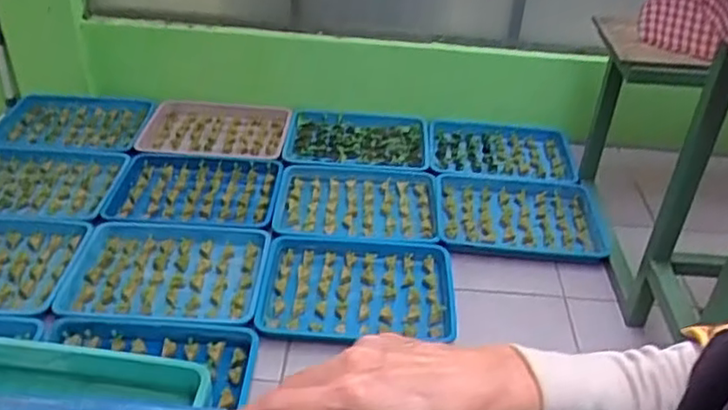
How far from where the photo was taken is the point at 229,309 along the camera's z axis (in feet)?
4.545

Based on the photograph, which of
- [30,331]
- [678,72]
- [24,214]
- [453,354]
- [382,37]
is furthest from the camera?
[382,37]

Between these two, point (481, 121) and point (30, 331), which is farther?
point (481, 121)

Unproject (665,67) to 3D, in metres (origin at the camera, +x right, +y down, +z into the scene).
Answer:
(0.663, -0.303, 1.486)

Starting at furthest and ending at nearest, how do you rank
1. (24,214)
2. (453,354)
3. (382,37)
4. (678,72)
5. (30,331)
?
(382,37), (24,214), (678,72), (30,331), (453,354)

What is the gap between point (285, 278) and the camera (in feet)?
4.835

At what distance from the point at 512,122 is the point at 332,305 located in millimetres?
881

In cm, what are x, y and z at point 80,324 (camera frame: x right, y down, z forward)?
(-55.4, 23.3, 131.7)

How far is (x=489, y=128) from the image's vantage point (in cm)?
201.9

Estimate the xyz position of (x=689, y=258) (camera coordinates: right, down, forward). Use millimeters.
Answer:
(641, 105, 1329)

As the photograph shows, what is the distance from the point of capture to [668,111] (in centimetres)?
168.1

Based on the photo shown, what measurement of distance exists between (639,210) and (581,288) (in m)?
0.333

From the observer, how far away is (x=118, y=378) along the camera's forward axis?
0.914 metres

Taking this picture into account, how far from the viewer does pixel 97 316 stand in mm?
1306

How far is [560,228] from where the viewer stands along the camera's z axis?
167.0 centimetres

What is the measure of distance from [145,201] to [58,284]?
36.2 cm

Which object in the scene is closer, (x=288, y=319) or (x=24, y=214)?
(x=288, y=319)

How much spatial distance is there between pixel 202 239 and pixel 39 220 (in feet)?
1.299

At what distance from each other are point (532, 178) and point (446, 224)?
36.1 centimetres

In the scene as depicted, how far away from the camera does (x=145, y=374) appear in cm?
90.9

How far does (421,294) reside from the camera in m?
1.454

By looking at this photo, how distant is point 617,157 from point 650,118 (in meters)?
0.165

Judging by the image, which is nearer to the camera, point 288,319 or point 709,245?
point 288,319
